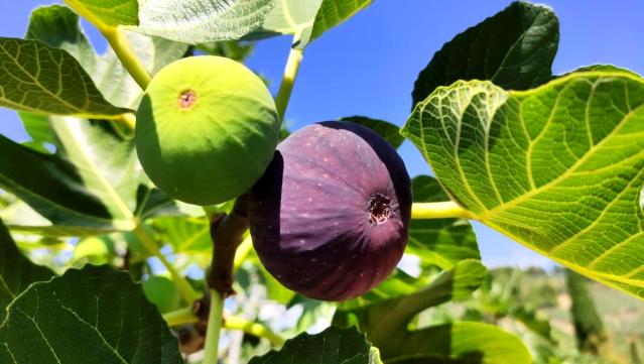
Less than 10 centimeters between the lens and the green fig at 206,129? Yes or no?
No

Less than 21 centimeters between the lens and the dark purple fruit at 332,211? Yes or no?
No

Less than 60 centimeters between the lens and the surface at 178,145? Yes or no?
Yes

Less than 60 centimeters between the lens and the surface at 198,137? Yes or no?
Yes

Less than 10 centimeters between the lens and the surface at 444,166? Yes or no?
No

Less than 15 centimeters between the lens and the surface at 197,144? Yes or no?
No

